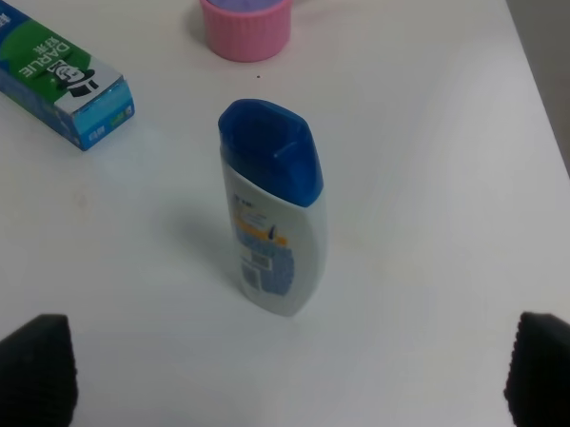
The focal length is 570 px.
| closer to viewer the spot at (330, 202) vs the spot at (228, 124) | the spot at (228, 124) |
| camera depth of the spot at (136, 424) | 36 centimetres |
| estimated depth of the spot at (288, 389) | 37 centimetres |
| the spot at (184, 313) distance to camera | 40 centimetres |
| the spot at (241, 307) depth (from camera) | 40 centimetres |
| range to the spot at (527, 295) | 41 centimetres |
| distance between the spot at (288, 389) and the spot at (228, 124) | 18 centimetres |
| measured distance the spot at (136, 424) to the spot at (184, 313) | 8 centimetres |
